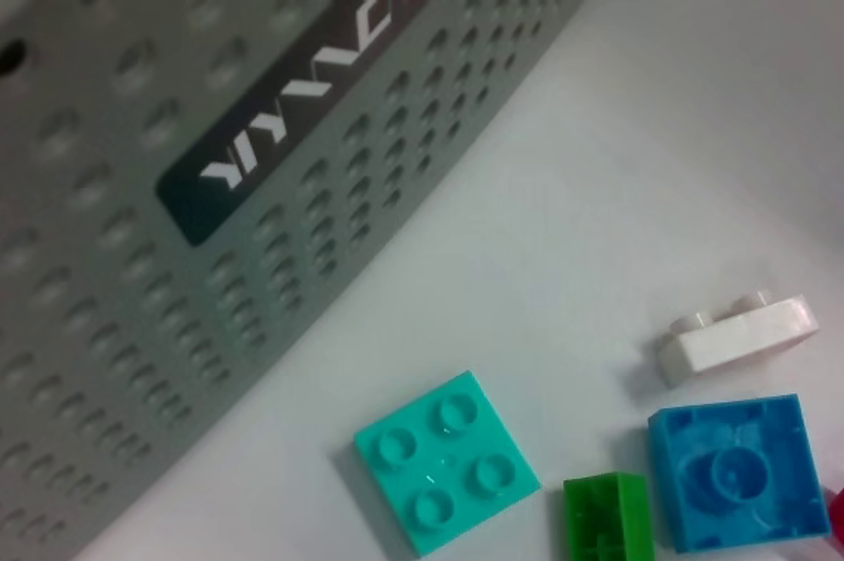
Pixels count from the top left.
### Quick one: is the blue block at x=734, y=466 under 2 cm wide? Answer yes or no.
no

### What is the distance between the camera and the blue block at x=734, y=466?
20.2 cm

